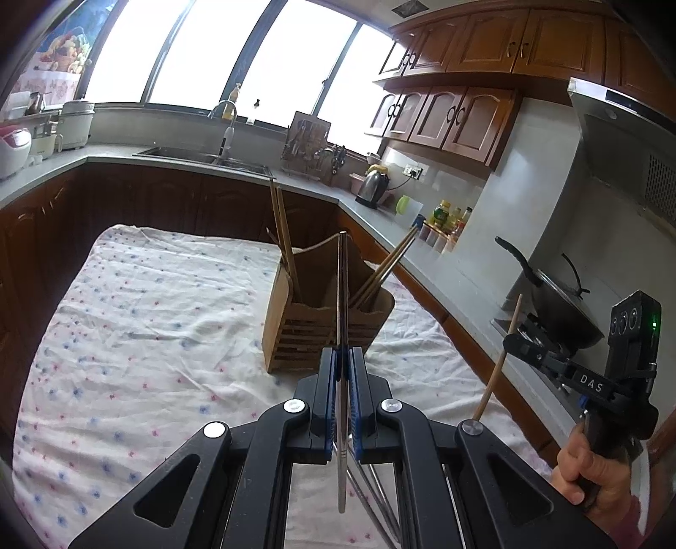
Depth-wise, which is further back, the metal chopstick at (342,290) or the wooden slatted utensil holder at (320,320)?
wooden slatted utensil holder
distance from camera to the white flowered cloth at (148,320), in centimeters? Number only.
31.0
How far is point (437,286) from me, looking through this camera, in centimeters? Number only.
73.8
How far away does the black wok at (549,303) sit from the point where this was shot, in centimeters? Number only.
60.1
